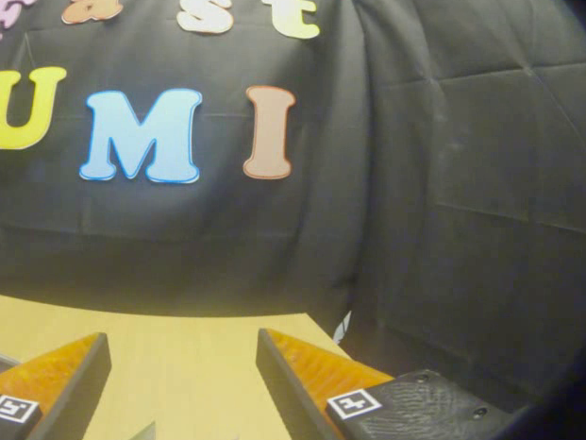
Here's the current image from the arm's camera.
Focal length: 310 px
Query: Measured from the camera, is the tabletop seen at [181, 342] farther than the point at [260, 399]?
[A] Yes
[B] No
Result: [A]
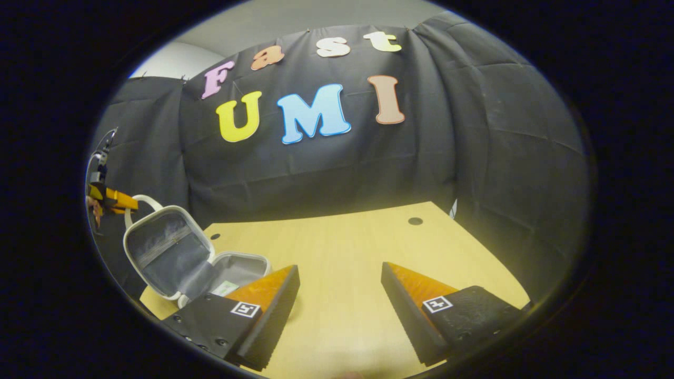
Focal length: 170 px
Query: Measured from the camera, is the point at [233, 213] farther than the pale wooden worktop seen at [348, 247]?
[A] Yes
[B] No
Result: [A]
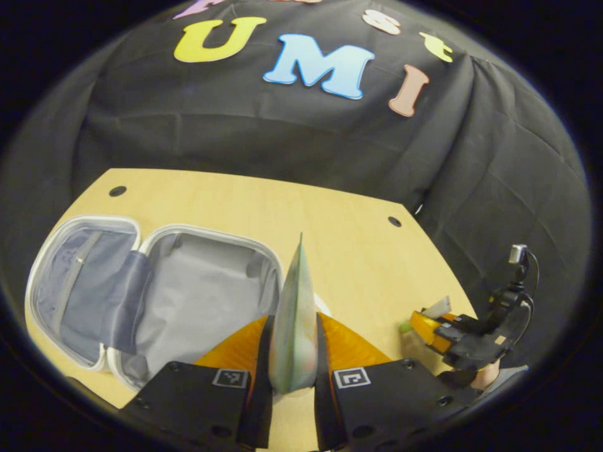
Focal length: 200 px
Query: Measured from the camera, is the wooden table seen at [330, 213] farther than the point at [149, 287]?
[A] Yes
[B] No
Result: [A]
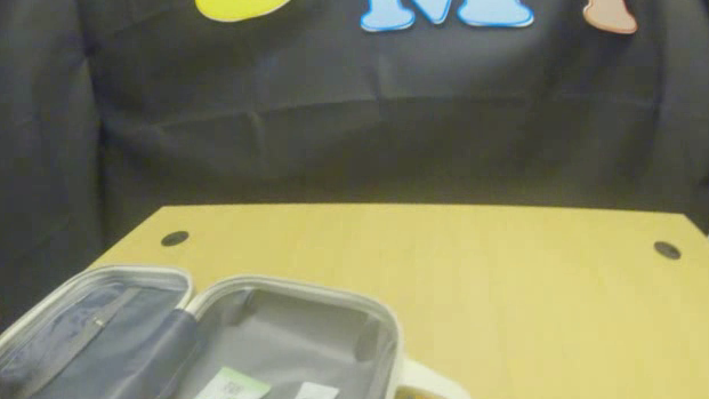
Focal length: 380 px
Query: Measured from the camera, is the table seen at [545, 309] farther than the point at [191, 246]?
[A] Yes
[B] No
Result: [B]
